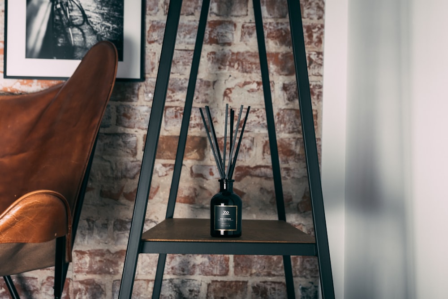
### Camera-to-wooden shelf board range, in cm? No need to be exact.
I'd estimate 117 centimeters.

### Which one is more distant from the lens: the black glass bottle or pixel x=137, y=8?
Pixel x=137, y=8 is the more distant one.

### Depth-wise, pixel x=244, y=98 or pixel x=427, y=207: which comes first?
Pixel x=427, y=207 is closer.

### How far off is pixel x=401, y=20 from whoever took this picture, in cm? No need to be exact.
About 112 centimeters.

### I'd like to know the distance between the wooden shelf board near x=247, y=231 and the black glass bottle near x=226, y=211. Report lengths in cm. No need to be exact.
11 centimeters or so.

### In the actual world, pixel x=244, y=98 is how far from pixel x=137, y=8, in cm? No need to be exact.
Looks like 37 centimeters.

